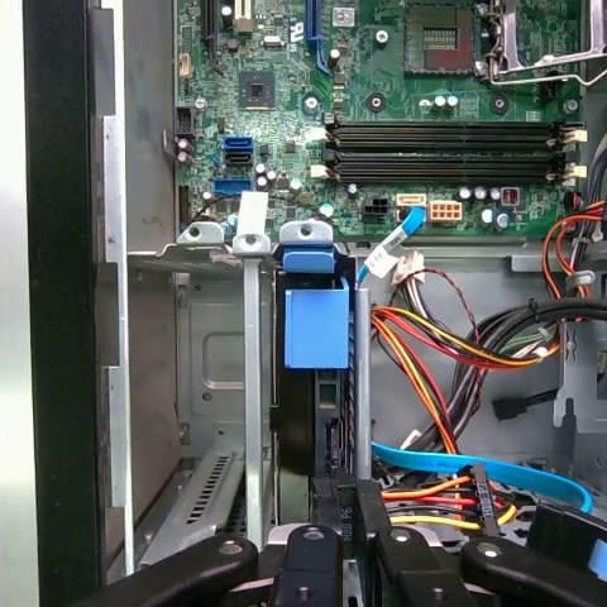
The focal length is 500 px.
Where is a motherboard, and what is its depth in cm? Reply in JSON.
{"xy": [357, 110], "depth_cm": 30.3}
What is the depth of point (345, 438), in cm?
17.6
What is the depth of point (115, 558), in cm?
15.7
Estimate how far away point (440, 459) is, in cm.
21.4
